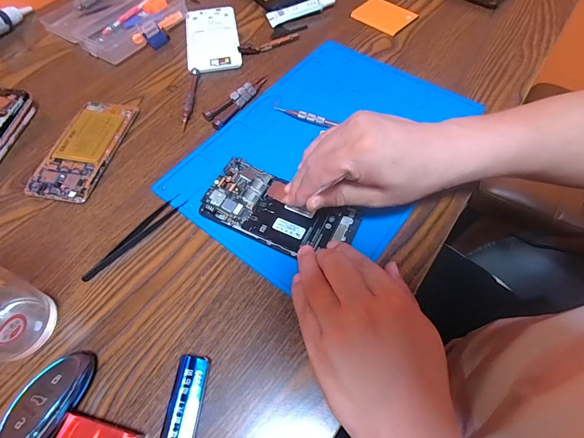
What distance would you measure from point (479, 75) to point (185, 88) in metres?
0.38

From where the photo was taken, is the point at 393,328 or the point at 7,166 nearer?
the point at 393,328

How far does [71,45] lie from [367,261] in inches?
20.66

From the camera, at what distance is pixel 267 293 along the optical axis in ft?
0.93

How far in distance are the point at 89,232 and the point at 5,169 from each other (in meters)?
0.14

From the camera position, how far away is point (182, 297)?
0.28 meters

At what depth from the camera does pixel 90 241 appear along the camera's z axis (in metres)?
0.32

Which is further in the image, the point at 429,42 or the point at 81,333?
the point at 429,42

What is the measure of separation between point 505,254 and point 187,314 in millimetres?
553

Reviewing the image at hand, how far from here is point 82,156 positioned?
1.182ft

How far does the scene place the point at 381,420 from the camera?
0.659 feet

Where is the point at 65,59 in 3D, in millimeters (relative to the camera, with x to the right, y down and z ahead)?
(-321, -226, 468)

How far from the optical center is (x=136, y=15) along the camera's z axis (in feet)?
1.66

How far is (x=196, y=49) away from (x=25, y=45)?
26.3cm

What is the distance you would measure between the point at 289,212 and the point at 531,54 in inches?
16.14

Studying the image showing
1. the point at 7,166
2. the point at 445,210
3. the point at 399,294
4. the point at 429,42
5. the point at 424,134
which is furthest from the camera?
the point at 429,42

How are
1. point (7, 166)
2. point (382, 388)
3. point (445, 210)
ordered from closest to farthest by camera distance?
point (382, 388)
point (445, 210)
point (7, 166)

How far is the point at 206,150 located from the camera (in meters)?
0.37

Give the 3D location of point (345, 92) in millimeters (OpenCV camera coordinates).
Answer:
(67, -159, 414)

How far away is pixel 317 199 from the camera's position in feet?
0.90

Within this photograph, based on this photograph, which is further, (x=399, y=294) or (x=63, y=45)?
(x=63, y=45)

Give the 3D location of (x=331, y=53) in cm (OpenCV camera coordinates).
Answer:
(5.3, -22.4, 44.7)

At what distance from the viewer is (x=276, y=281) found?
287mm
